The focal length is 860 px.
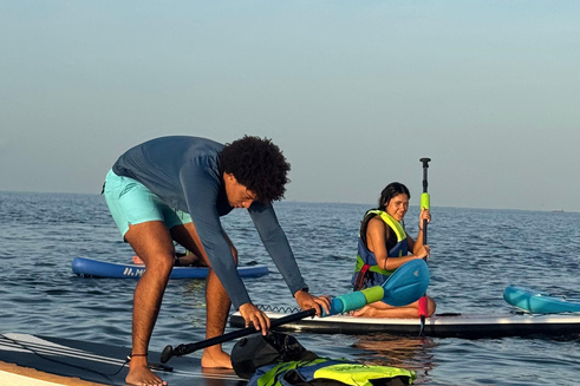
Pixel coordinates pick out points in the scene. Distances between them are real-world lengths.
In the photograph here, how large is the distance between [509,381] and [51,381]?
3.92 meters

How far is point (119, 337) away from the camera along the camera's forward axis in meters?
9.72

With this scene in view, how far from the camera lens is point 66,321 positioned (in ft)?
35.3

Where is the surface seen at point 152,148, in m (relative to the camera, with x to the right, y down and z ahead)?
(-0.96, -0.32, 6.10)

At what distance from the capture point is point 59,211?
68856mm

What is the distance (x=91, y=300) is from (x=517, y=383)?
744 centimetres

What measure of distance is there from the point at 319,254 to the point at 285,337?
69.2ft

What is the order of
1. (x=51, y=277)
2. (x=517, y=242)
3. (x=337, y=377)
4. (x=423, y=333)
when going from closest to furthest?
(x=337, y=377) < (x=423, y=333) < (x=51, y=277) < (x=517, y=242)

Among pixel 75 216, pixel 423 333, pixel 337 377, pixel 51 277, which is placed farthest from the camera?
pixel 75 216

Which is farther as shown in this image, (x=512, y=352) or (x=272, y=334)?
(x=512, y=352)

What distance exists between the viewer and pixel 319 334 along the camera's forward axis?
10.2 meters

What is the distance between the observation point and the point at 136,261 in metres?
18.9

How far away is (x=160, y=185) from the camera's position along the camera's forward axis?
5.99 metres

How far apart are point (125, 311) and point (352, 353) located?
4379 millimetres

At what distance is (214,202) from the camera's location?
5.60m

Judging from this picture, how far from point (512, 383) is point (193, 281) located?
9.56 m

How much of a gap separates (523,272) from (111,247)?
45.3 feet

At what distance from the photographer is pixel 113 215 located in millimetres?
6435

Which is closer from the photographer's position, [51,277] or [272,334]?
[272,334]

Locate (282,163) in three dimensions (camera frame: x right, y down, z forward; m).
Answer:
(-0.04, -0.19, 5.53)

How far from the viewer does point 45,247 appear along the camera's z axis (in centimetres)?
2569

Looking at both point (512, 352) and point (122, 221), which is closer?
point (122, 221)

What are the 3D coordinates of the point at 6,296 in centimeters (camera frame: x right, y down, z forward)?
(-430, 158, 1318)
